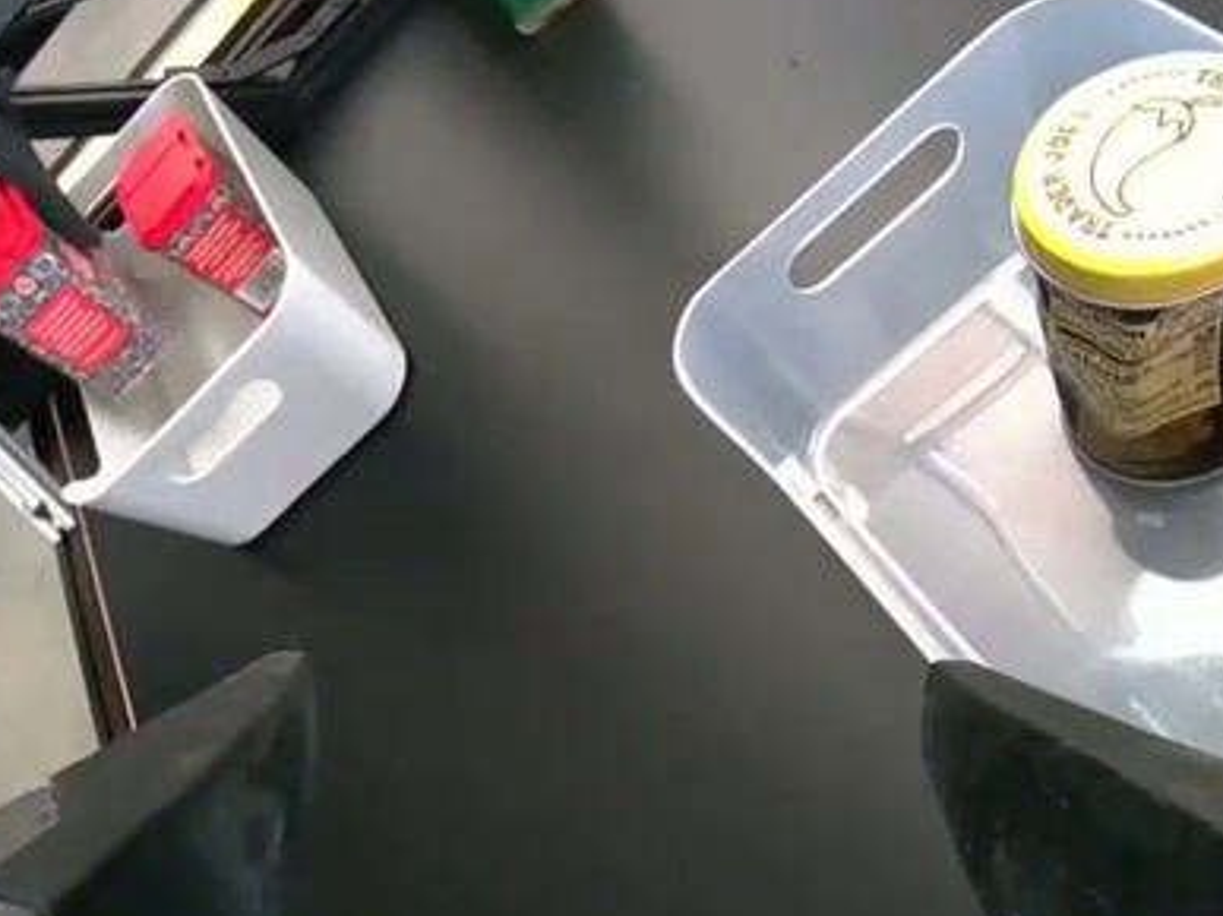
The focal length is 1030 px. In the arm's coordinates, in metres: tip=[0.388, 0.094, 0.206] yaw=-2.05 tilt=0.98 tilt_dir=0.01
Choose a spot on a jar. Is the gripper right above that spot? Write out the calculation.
Jar: at (1170, 165)
Going straight down, the gripper lands at: (1023, 892)
Gap right in the image ≈ 0.071 m
Gap up in the image ≈ 0.110 m
Image right, in the arm's axes = (cos(yaw), sin(yaw)) = (cos(-2.05), sin(-2.05)) = (-0.461, -0.887)
Image up, in the arm's axes = (-sin(yaw), cos(yaw)) = (0.887, -0.461)
Move = gap right × image right + gap up × image up = 0.071 × (-0.461, -0.887) + 0.110 × (0.887, -0.461) = (0.065, -0.114) m
Target = tip + move = (0.388, 0.094) + (0.065, -0.114) = (0.453, -0.020) m
Length of the move = √(0.065² + (-0.114)²) = 0.131 m
Lined up (within 0.02 m)? 0.131 ≥ 0.02, so no
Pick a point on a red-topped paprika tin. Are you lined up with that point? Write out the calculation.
Red-topped paprika tin: at (26, 282)
Going straight down, the gripper lands at: (1023, 892)
Gap right in the image ≈ -0.297 m
Gap up in the image ≈ 0.237 m
Image right, in the arm's axes = (cos(yaw), sin(yaw)) = (cos(-2.05), sin(-2.05)) = (-0.461, -0.887)
Image up, in the arm's axes = (-sin(yaw), cos(yaw)) = (0.887, -0.461)
Move = gap right × image right + gap up × image up = -0.297 × (-0.461, -0.887) + 0.237 × (0.887, -0.461) = (0.347, 0.154) m
Target = tip + move = (0.388, 0.094) + (0.347, 0.154) = (0.735, 0.248) m
Length of the move = √(0.347² + 0.154²) = 0.380 m
Lined up (within 0.02 m)? 0.380 ≥ 0.02, so no
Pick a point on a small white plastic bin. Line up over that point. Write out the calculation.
Small white plastic bin: at (267, 390)
Going straight down, the gripper lands at: (1023, 892)
Gap right in the image ≈ -0.219 m
Gap up in the image ≈ 0.191 m
Image right, in the arm's axes = (cos(yaw), sin(yaw)) = (cos(-2.05), sin(-2.05)) = (-0.461, -0.887)
Image up, in the arm's axes = (-sin(yaw), cos(yaw)) = (0.887, -0.461)
Move = gap right × image right + gap up × image up = -0.219 × (-0.461, -0.887) + 0.191 × (0.887, -0.461) = (0.270, 0.106) m
Target = tip + move = (0.388, 0.094) + (0.270, 0.106) = (0.658, 0.200) m
Length of the move = √(0.270² + 0.106²) = 0.290 m
Lined up already (within 0.02 m)? 0.290 ≥ 0.02, so no
